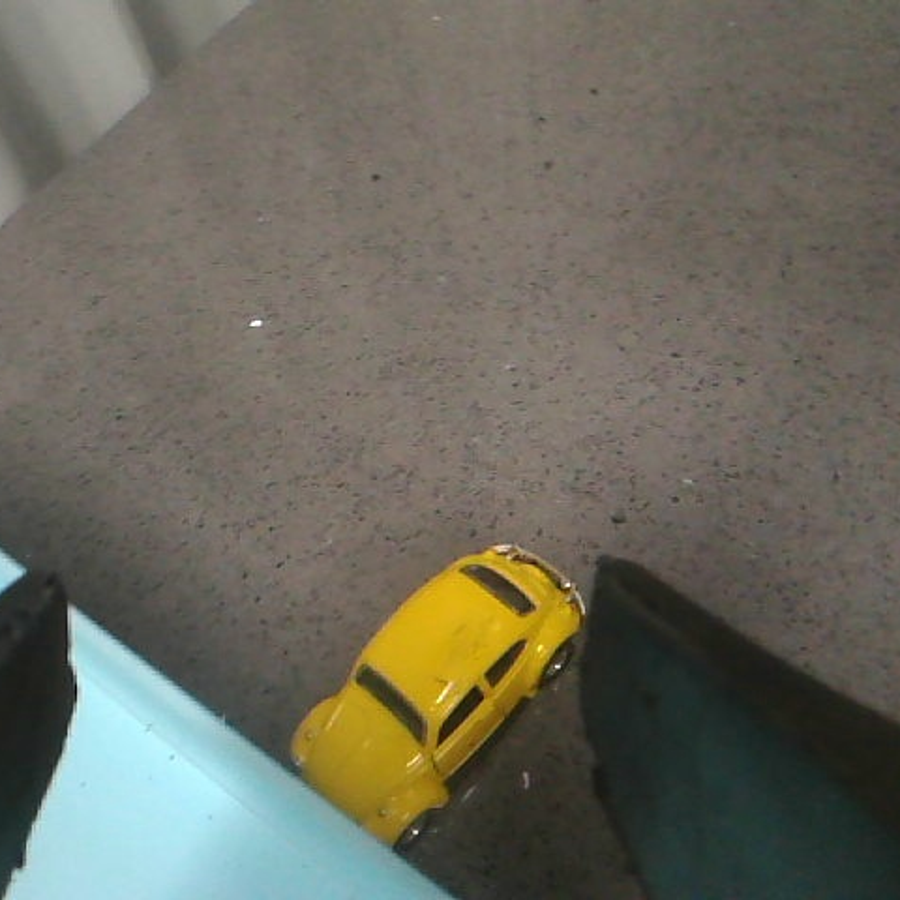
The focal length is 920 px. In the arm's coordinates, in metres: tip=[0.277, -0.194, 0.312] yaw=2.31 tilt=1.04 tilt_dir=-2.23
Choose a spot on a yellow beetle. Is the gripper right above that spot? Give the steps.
Yellow beetle: at (469, 647)
Where the gripper would land: (424, 856)
Error right in the image ≈ 0.009 m
Error up in the image ≈ 0.072 m
Image right, in the arm's axes = (cos(yaw), sin(yaw)) = (cos(2.31), sin(2.31)) = (-0.674, 0.739)
Image up, in the arm's axes = (-sin(yaw), cos(yaw)) = (-0.739, -0.674)
Move = error right · image right + error up · image up = 0.009 · (-0.674, 0.739) + 0.072 · (-0.739, -0.674) = (-0.059, -0.042) m
Goal = tip + move = (0.277, -0.194) + (-0.059, -0.042) = (0.218, -0.236) m
Length of the move = √((-0.059)² + (-0.042)²) = 0.072 m
Lined up (within 0.02 m)? 0.072 ≥ 0.02, so no
